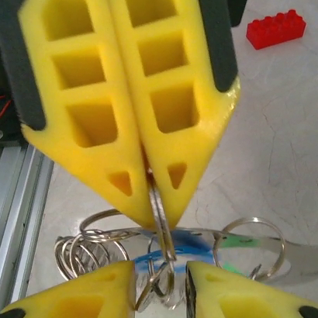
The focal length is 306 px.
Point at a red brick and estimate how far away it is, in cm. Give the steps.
Pixel: (276, 29)
Endpoints: (247, 37), (304, 21)
Size in pixels = √((304 − 247)² + (37 − 21)²) = 59 px
Physical size ≈ 7.0 cm
Depth = focal length × physical size / size in pixels = 306 × 7.0 / 59 = 36.3 cm
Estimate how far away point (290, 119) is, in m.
0.32
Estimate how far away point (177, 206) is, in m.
0.08
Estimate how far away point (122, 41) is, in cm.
6.7
